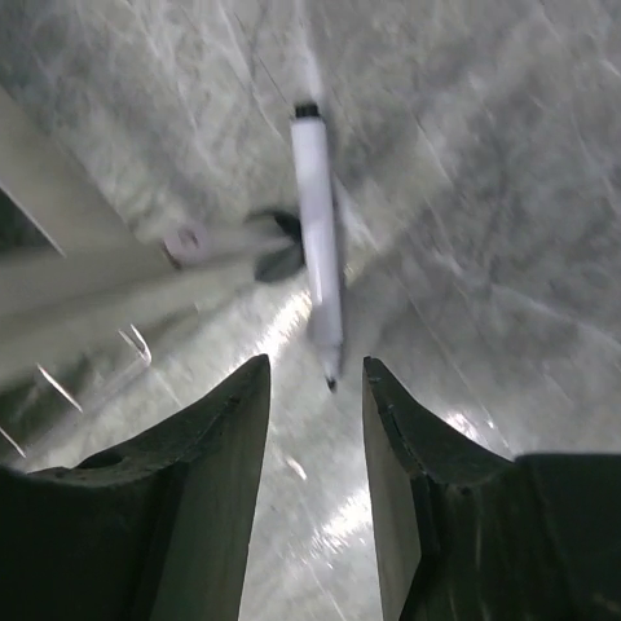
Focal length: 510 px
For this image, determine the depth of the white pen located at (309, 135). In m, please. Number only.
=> 0.143
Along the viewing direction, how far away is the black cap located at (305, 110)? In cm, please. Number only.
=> 14.6
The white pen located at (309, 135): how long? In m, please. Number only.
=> 0.090
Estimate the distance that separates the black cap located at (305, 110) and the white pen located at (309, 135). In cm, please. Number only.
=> 0.9
